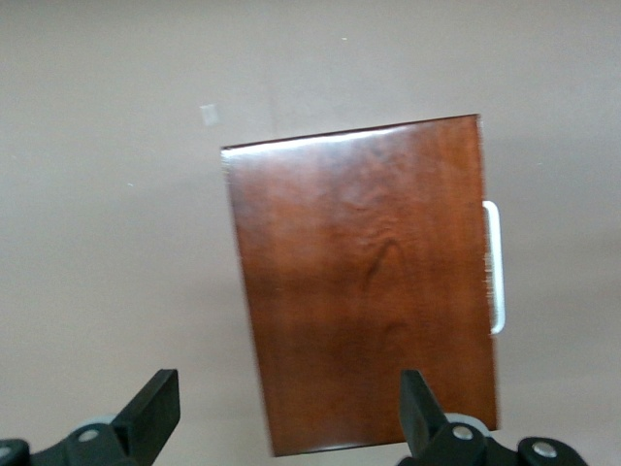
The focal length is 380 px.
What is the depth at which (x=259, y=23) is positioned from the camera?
54.8cm

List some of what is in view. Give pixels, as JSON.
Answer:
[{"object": "handle", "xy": [495, 267]}]

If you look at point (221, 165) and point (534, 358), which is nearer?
point (221, 165)

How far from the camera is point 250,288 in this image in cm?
39.0

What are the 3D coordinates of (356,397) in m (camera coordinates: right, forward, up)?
(0.047, 0.407, -0.174)

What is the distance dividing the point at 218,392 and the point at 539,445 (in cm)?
61.0

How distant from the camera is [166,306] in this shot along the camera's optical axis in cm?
60.7

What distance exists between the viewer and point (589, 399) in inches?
24.74

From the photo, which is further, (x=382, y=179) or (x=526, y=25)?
(x=526, y=25)

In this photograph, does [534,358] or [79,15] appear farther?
[534,358]

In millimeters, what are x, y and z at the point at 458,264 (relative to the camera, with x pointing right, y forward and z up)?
(149, 386, -28)

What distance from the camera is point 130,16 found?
0.547m

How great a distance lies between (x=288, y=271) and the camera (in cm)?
38.7

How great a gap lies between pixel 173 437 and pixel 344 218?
518 mm

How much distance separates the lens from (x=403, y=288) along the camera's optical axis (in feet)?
1.277

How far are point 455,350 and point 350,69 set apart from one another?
0.414 meters

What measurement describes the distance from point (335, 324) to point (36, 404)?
1.892 feet

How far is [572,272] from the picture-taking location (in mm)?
598
